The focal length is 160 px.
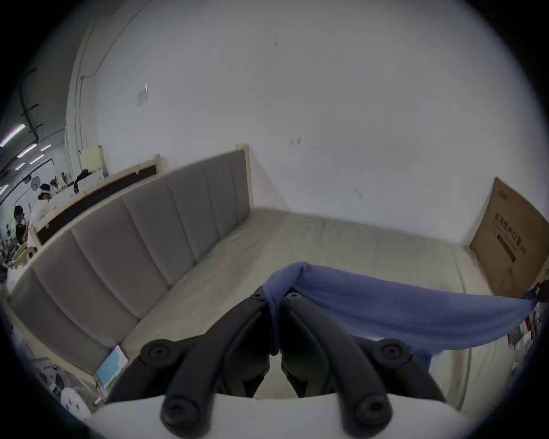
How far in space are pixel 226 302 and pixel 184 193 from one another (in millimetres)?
374

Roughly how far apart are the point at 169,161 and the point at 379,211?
1519 mm

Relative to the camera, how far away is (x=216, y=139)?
868 mm

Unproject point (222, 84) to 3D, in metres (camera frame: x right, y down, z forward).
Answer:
(-0.291, -0.763, 0.673)

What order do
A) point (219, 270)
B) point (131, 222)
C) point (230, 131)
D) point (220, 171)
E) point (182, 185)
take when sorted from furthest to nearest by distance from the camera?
point (230, 131) → point (220, 171) → point (219, 270) → point (182, 185) → point (131, 222)

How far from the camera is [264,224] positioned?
0.81 meters

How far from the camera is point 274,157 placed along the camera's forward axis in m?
0.81

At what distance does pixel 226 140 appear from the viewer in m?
0.85

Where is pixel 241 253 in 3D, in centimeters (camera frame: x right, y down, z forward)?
(-13.3, 13.0, 62.9)

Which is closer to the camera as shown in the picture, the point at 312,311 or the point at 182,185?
the point at 312,311

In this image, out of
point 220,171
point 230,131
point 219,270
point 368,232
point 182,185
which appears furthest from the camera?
point 230,131

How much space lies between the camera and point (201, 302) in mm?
426

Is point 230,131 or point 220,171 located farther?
point 230,131

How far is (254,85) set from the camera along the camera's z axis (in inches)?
25.06

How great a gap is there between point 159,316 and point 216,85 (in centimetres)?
112.1

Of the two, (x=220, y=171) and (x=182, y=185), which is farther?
(x=220, y=171)

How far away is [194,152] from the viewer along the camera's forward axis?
0.97m

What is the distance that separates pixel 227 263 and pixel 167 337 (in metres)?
0.34

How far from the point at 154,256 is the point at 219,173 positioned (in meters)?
0.41

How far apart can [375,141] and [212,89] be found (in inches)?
36.22

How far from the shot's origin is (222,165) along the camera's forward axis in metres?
0.66

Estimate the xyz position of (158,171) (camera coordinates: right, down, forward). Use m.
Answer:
(-0.968, -0.404, 1.098)

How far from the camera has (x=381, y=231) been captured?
723 millimetres
